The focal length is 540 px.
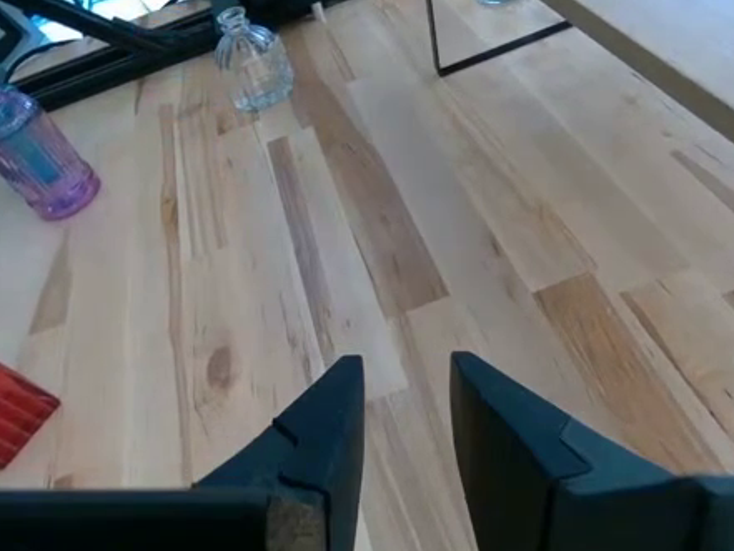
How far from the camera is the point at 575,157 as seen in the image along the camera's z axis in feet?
1.29

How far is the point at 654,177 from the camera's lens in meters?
0.36

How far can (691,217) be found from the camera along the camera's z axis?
33.7cm

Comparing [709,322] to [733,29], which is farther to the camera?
[709,322]

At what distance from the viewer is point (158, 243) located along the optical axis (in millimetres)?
435

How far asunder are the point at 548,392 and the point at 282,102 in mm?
380

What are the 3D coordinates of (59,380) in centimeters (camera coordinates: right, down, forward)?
(-21.4, 7.3, 36.7)

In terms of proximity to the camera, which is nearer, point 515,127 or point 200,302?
point 200,302

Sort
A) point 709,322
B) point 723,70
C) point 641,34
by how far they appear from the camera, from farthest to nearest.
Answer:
point 709,322, point 641,34, point 723,70

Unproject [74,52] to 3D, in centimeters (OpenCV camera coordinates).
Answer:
(-38.6, -29.4, 70.1)

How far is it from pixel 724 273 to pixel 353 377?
0.30 metres

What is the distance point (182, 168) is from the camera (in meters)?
0.49

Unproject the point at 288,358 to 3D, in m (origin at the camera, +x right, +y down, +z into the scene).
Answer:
(-0.049, 0.052, 0.337)

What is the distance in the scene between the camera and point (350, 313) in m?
0.35

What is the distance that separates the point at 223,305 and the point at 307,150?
0.546ft

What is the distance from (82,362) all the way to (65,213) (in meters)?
0.18

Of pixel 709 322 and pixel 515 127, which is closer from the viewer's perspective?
pixel 709 322

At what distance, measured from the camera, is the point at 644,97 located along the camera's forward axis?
1.365ft

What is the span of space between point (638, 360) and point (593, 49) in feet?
1.00

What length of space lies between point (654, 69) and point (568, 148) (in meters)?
0.19

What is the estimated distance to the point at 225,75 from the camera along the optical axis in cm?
53.1

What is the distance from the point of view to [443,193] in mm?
398

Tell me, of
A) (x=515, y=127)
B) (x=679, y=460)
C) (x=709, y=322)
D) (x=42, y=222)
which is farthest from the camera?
(x=42, y=222)
